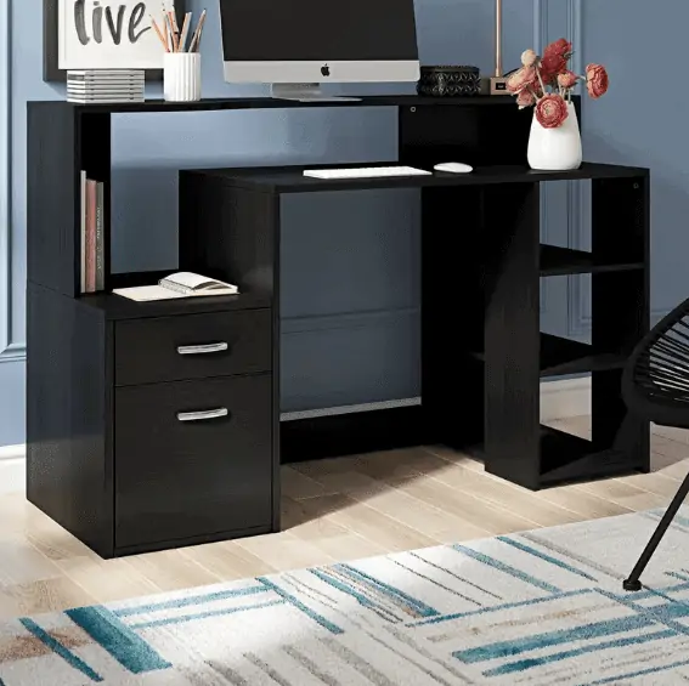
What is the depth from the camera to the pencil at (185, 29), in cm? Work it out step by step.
Edges: (188, 12), (181, 52)
Real span parallel to the image plane ≈ 9.6 cm
Span in pixels = √((188 - 181)² + (52 - 12)²) = 41 px
Focal length ≈ 2100 px
Distance from the camera = focal length × real span / span in pixels = 2100 × 9.6 / 41 = 491.7 cm
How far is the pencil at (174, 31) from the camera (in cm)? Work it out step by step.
Edges: (171, 9), (177, 52)
Real span parallel to the image plane ≈ 10.1 cm
Span in pixels = √((177 - 171)² + (52 - 9)²) = 43 px
Distance from the camera = focal length × real span / span in pixels = 2100 × 10.1 / 43 = 493.3 cm
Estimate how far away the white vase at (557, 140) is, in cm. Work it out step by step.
Edges: (566, 101), (566, 170)
Real span parallel to the image plane ≈ 17.6 cm
Span in pixels = 170 - 101 = 69 px
Distance from the camera = focal length × real span / span in pixels = 2100 × 17.6 / 69 = 535.7 cm
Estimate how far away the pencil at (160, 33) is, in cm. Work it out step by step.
Edges: (153, 18), (170, 52)
Real span parallel to the image plane ≈ 8.8 cm
Span in pixels = √((170 - 153)² + (52 - 18)²) = 38 px
Distance from the camera = focal length × real span / span in pixels = 2100 × 8.8 / 38 = 486.3 cm
